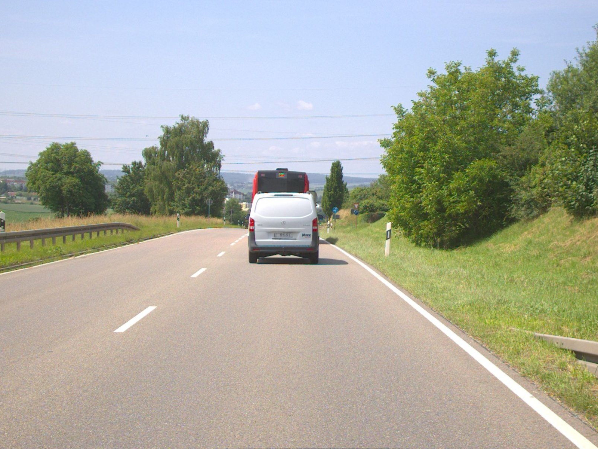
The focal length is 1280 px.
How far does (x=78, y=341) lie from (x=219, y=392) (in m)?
4.18

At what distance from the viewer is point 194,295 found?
20.9 metres

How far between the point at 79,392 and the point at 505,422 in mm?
3431

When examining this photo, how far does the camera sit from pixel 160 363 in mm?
12153

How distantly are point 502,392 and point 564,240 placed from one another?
1076 inches

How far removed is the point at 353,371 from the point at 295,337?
3.07m

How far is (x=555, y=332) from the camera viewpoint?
1444cm

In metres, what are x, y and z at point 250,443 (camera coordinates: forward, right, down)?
(8.19, -0.31, 1.39)

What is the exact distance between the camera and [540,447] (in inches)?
317

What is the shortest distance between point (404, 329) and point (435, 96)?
38998 millimetres

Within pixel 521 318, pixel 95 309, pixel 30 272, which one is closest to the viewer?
pixel 521 318

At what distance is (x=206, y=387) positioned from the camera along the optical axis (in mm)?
10671

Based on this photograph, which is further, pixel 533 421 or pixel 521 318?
pixel 521 318

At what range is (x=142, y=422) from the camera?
8821 millimetres

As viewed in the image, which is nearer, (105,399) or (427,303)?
(105,399)

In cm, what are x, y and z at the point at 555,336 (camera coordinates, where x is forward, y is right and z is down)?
(1330, 267, 116)

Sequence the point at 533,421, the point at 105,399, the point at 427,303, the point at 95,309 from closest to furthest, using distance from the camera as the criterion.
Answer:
the point at 533,421 < the point at 105,399 < the point at 95,309 < the point at 427,303

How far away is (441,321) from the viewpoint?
1682cm

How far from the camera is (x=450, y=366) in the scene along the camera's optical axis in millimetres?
12085

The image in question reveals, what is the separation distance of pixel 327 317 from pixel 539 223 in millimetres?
28570

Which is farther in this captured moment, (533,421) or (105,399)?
(105,399)

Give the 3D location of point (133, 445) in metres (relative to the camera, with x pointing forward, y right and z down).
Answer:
(8.08, -1.04, 1.38)

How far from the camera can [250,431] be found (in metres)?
8.49
